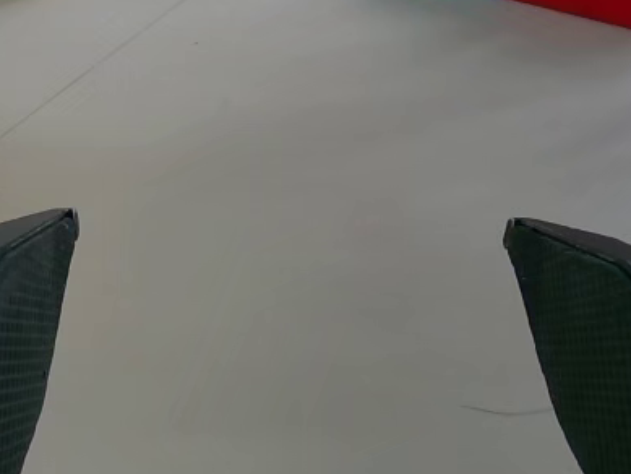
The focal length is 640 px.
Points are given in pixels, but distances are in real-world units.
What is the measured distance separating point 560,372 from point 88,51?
12.82 inches

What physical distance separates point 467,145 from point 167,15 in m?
0.215

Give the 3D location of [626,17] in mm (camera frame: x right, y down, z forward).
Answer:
(138, -99, 294)

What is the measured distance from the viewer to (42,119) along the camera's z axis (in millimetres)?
295

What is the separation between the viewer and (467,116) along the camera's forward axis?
255 millimetres

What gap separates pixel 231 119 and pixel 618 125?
0.493 ft

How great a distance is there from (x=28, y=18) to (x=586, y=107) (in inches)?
12.96

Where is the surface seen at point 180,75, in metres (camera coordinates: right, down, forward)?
(-0.067, -0.081, 0.311)

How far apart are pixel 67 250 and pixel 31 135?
0.221 m

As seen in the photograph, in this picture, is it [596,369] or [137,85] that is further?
[137,85]

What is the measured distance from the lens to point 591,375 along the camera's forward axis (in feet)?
0.268

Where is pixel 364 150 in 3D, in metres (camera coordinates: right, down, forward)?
(0.018, -0.033, 0.245)

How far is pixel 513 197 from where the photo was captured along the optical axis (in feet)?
0.707

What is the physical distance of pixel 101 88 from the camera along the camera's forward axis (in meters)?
0.311

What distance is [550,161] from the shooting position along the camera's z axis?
0.749 feet

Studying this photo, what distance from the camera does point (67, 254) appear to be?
0.302ft

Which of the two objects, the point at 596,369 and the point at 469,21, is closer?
the point at 596,369

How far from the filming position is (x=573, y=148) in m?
0.233

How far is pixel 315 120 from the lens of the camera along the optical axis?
26.5cm
